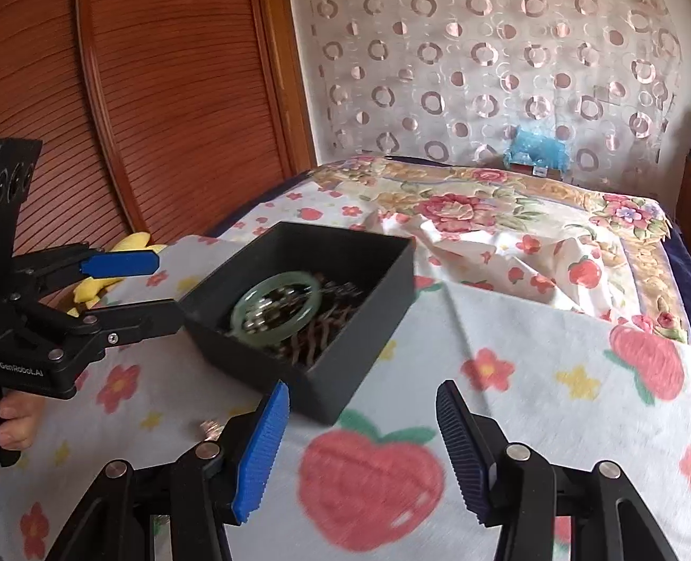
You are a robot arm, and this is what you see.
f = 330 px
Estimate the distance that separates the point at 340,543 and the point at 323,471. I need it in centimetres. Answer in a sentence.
A straight line from the point at 340,543 to the point at 323,471 would be 4.3 centimetres long.
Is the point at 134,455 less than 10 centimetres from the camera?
No
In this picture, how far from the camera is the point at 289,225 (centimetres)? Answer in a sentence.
The z-distance from the camera to the point at 289,225 is 27.9 centimetres.
